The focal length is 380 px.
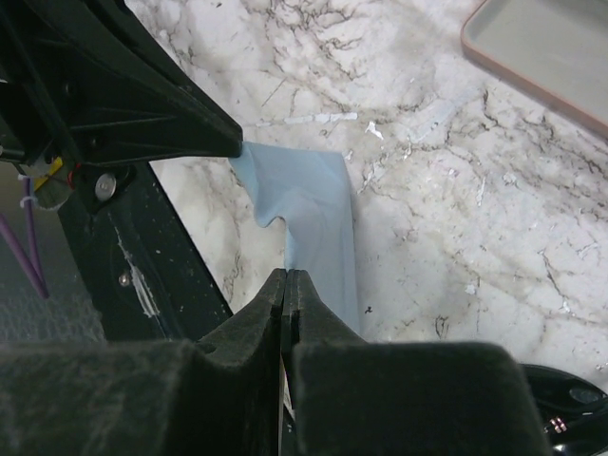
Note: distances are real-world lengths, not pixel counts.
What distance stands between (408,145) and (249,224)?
0.138 m

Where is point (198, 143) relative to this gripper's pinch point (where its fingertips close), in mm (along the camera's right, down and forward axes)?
(-49, -63, 45)

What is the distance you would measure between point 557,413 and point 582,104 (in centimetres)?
17.5

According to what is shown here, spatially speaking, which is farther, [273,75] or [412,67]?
[273,75]

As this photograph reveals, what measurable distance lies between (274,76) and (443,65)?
0.458ft

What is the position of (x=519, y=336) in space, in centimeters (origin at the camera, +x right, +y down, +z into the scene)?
(12.4, 6.2, 21.5)

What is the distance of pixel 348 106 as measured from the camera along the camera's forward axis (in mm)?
288

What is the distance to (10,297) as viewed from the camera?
0.421 metres

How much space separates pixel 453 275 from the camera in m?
0.236

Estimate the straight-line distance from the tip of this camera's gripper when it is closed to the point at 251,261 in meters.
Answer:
0.156

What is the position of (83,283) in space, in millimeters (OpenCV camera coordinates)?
(-224, 54, 373)

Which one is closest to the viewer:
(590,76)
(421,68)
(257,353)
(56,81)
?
(257,353)

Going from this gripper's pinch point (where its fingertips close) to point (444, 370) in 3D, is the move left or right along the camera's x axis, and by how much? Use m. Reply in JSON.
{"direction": "right", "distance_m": 0.019}

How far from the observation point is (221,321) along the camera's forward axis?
302 millimetres

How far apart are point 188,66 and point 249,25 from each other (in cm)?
7.4

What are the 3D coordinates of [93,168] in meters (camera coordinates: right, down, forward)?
(-0.222, -0.064, 0.389)

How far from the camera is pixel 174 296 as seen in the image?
327 mm

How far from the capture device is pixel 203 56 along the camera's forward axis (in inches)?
14.31

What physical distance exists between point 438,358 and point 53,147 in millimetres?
203

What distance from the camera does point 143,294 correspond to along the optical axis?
33.8cm

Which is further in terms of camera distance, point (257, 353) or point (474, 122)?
point (474, 122)

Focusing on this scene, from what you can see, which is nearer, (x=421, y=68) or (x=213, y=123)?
(x=213, y=123)

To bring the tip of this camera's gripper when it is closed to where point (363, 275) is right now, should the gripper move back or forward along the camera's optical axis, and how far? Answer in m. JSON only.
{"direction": "forward", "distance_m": 0.111}

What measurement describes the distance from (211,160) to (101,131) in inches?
6.05

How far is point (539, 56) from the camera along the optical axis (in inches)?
9.26

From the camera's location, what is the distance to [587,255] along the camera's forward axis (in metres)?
0.208

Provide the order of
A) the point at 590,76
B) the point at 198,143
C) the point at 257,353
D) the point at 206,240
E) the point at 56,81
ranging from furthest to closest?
1. the point at 206,240
2. the point at 590,76
3. the point at 198,143
4. the point at 56,81
5. the point at 257,353
